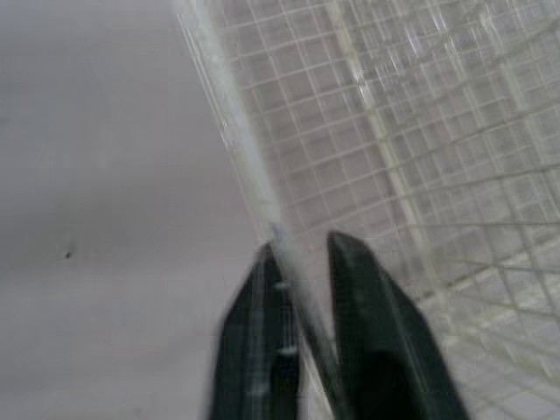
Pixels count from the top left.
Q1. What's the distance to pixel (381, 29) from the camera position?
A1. Pixel (381, 29) lies at roughly 185 millimetres from the camera.

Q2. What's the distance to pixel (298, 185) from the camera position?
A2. Pixel (298, 185) lies at roughly 174 millimetres from the camera.

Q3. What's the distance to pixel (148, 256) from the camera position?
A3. Pixel (148, 256) lies at roughly 152 millimetres from the camera.

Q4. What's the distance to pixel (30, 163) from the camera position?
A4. Pixel (30, 163) lies at roughly 148 millimetres from the camera.

